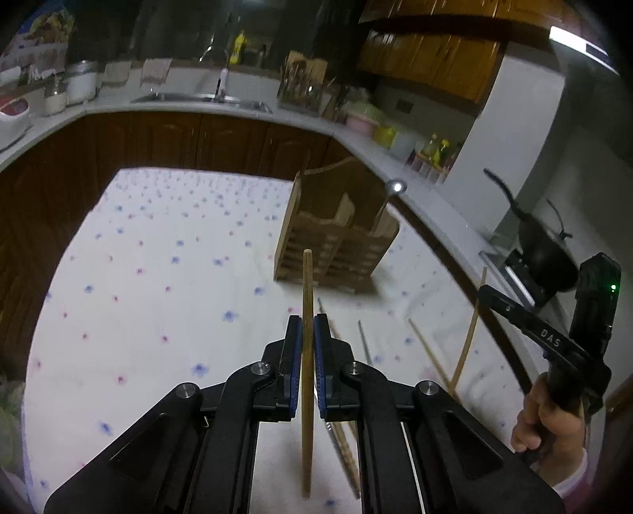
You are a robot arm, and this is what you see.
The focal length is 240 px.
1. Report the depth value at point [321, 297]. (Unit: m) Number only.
0.356
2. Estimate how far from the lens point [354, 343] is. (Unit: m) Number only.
0.311
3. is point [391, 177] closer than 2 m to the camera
Yes.
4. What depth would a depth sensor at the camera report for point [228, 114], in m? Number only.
1.006
